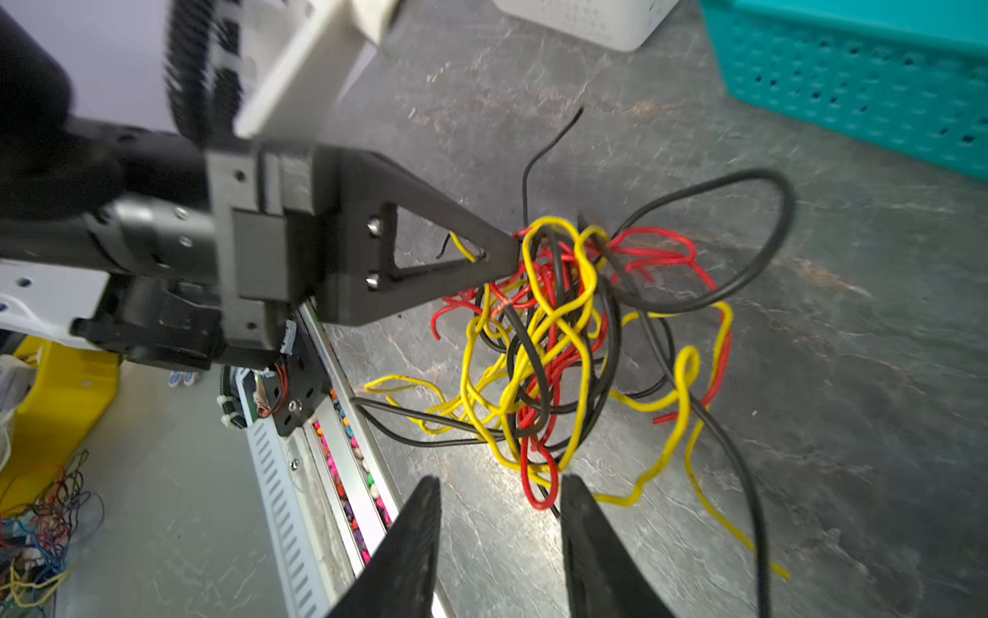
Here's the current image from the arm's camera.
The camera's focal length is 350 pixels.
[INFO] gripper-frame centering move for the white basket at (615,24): right by 92mm and up by 143mm
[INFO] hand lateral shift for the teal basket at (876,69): right by 168mm
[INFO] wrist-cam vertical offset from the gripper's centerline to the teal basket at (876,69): up by 103mm
